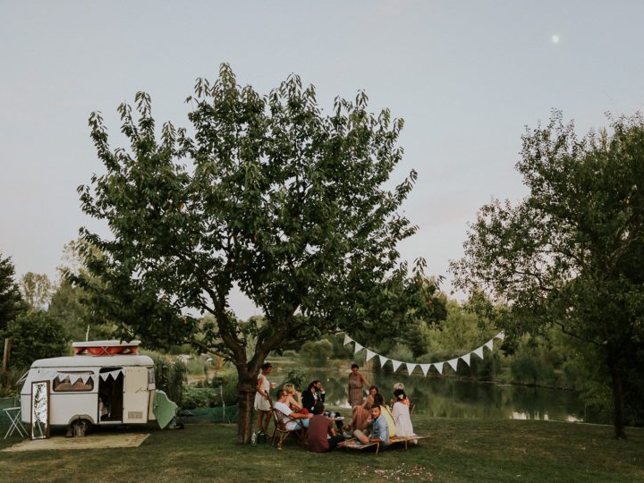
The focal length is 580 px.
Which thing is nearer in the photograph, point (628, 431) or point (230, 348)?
point (230, 348)

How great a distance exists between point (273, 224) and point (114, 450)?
5.81 metres

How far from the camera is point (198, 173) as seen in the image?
36.2 feet

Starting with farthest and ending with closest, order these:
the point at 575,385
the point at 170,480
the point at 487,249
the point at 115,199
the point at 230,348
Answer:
1. the point at 575,385
2. the point at 487,249
3. the point at 230,348
4. the point at 115,199
5. the point at 170,480

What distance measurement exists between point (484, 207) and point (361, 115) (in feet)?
16.0

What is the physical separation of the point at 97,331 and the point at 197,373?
7.12m

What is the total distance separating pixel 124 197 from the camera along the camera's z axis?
11127mm

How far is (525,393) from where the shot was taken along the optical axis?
34.3 meters

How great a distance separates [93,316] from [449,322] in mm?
41360

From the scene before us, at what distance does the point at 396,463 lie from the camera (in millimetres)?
10628

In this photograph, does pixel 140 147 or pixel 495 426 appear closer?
pixel 140 147

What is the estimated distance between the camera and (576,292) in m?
13.1

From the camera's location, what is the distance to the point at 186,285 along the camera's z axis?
12111 mm

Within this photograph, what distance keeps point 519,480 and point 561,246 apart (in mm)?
6811

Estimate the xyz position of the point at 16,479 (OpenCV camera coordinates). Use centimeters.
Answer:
(-500, 390, 949)

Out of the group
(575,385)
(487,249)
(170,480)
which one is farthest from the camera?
(575,385)

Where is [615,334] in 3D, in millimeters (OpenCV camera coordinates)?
(7224, 2277, 14370)

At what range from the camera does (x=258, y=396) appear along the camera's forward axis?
14.0 metres

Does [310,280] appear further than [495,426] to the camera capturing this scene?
No

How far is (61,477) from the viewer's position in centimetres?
968

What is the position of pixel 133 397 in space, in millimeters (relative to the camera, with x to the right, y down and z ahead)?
(-4716, 3908, 14534)

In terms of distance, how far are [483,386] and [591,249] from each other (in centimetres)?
2608

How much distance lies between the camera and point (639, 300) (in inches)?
486
